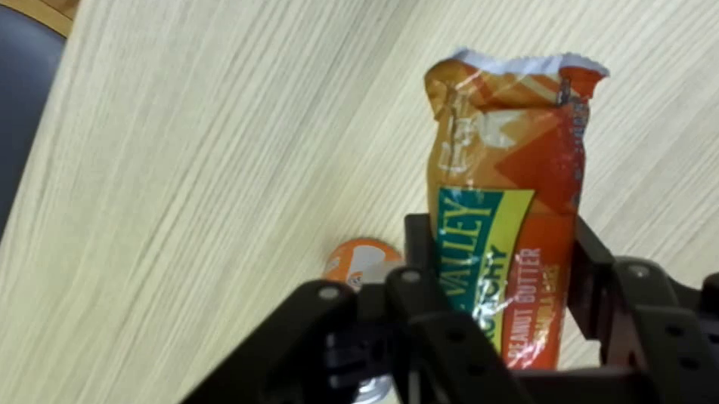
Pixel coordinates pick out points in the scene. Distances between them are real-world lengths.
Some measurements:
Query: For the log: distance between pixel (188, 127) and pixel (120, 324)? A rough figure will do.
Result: approximately 7 in
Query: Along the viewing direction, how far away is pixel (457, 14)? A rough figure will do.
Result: approximately 12 in
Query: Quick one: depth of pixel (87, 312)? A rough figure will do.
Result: approximately 17 in
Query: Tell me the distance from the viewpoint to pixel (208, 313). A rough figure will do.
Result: approximately 17 in
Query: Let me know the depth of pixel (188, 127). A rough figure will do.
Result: approximately 14 in
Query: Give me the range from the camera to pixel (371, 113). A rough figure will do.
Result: approximately 14 in
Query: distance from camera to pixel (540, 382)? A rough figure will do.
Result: approximately 4 in
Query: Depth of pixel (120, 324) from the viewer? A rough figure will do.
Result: approximately 17 in
